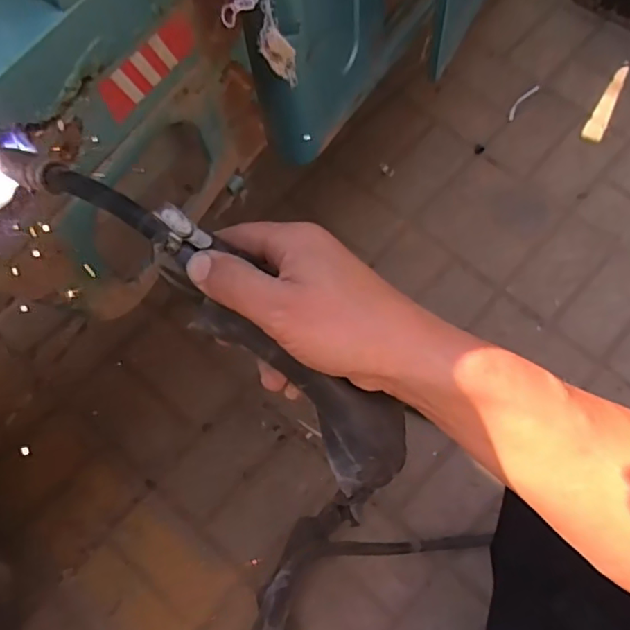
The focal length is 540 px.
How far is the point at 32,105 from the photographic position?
35.5cm

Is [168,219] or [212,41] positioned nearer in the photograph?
[168,219]

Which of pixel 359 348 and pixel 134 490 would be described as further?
pixel 134 490

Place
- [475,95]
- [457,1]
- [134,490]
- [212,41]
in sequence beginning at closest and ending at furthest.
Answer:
[212,41]
[457,1]
[134,490]
[475,95]

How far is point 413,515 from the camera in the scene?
0.779m

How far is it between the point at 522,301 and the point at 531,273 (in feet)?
0.194

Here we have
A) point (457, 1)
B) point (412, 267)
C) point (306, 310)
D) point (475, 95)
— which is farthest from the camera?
point (475, 95)

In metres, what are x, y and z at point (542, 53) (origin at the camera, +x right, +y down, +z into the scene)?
(0.444, -0.495, 1.079)

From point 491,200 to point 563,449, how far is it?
0.783 m

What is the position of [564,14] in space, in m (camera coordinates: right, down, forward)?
(0.498, -0.584, 1.109)

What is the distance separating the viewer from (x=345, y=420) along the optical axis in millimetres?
306

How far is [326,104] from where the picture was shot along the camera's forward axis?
0.690m

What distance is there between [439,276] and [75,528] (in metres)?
0.689

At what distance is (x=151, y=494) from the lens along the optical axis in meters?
0.810

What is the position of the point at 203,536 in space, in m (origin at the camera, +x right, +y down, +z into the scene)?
(-0.161, 0.328, 0.778)

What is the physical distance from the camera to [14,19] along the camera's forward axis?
33.6 centimetres

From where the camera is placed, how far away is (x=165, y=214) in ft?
0.929

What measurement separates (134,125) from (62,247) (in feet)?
0.346

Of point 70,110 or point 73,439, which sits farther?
point 73,439

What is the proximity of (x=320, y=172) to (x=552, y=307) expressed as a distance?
470 millimetres

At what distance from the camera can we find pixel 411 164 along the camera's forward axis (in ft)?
3.308

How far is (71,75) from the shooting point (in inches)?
14.50

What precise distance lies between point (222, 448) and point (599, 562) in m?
0.636
